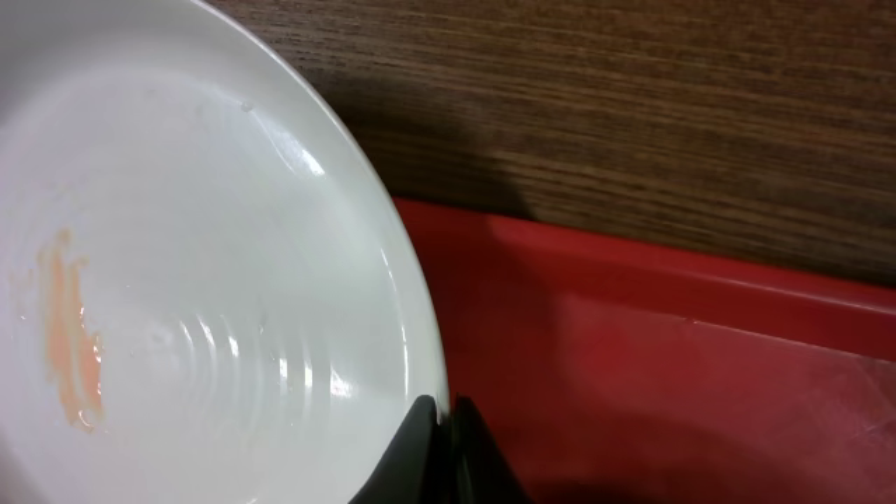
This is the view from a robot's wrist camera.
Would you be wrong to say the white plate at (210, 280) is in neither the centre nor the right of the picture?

no

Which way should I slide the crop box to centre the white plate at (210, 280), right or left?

left

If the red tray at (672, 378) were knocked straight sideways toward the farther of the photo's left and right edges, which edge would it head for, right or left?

left

